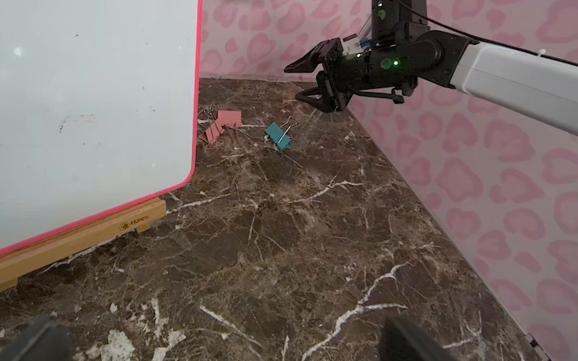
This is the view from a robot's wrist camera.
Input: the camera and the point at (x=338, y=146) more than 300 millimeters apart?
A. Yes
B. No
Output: A
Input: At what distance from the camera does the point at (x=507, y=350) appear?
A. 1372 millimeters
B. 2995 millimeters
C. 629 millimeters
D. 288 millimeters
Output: C
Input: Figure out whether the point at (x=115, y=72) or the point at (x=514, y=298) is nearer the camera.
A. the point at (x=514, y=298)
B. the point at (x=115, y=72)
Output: B
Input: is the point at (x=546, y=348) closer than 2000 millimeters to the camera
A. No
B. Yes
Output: B
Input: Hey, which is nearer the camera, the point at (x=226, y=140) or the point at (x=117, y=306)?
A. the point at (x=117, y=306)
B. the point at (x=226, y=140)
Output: A
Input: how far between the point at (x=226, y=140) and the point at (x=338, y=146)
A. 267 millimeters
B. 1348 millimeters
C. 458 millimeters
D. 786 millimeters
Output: A
